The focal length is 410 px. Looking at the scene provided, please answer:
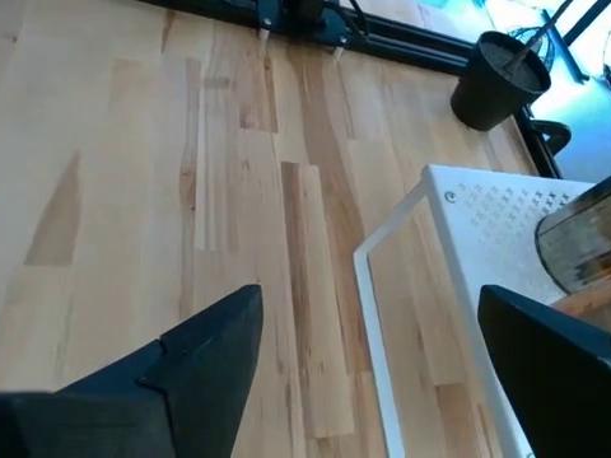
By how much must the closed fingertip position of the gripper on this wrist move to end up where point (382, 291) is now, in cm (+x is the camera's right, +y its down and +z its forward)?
(6.0, 4.6, 31.3)

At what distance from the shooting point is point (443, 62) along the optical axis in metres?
0.639

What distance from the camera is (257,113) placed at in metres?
0.489

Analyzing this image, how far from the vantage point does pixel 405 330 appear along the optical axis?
0.407 m

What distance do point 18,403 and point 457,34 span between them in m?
0.825

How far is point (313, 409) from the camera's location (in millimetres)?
346

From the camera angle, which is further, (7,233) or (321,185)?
(321,185)

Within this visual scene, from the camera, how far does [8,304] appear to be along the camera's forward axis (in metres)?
0.322

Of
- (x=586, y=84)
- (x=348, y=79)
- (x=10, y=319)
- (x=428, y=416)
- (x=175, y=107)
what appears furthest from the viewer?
(x=586, y=84)

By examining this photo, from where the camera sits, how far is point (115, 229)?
0.373m

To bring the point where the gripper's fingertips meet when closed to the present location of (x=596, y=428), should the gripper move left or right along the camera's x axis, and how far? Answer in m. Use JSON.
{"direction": "right", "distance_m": 0.027}

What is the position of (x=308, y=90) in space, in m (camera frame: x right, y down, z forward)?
(0.005, -0.179, 0.535)

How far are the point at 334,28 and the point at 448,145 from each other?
0.231m

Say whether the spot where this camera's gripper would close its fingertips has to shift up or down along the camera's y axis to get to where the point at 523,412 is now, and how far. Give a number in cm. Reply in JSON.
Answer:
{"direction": "down", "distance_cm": 2.1}

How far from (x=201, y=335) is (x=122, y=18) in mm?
532

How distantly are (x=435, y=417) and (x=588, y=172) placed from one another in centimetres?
238.2

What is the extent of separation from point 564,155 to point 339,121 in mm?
2200

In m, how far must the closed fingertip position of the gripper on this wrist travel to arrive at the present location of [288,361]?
0.272

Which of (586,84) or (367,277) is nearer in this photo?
(367,277)

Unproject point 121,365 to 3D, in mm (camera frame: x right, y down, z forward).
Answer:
(-28, 21, 66)

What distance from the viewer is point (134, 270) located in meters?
0.361

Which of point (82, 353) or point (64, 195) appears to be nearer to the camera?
point (82, 353)

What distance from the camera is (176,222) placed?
39.3 cm

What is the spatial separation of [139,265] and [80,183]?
0.310 ft

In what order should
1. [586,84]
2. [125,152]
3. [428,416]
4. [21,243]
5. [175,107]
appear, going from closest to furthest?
[21,243] < [428,416] < [125,152] < [175,107] < [586,84]

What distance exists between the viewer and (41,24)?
45.7 cm

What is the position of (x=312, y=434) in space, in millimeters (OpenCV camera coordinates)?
(6, 168, 337)
